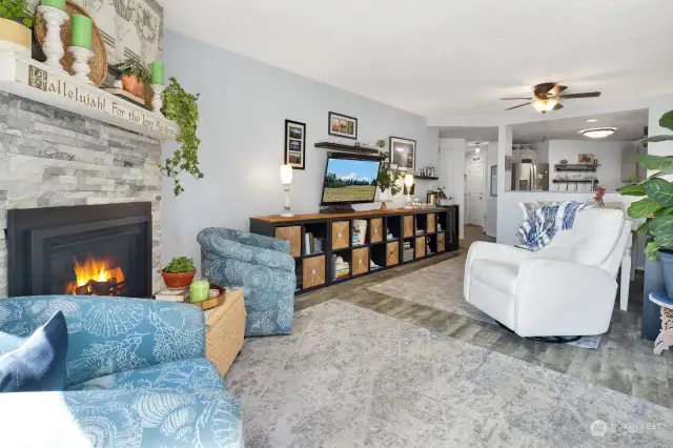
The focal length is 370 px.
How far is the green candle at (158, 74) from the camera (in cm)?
223.4
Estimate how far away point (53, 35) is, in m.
1.400
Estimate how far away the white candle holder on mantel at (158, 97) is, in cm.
225.2
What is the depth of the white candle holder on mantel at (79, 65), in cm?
153.2
